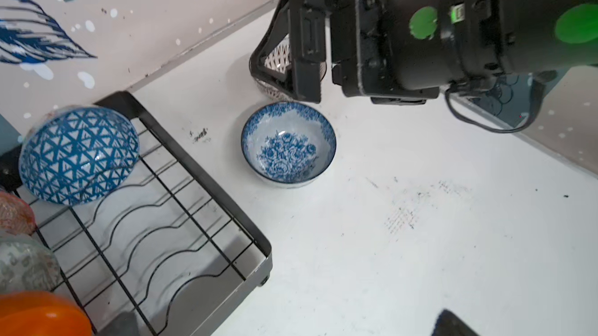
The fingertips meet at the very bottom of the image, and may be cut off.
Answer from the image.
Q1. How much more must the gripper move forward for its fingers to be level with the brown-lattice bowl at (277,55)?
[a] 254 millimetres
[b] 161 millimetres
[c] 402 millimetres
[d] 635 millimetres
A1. b

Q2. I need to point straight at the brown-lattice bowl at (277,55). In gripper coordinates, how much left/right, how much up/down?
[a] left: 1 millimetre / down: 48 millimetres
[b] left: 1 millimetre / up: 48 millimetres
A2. b

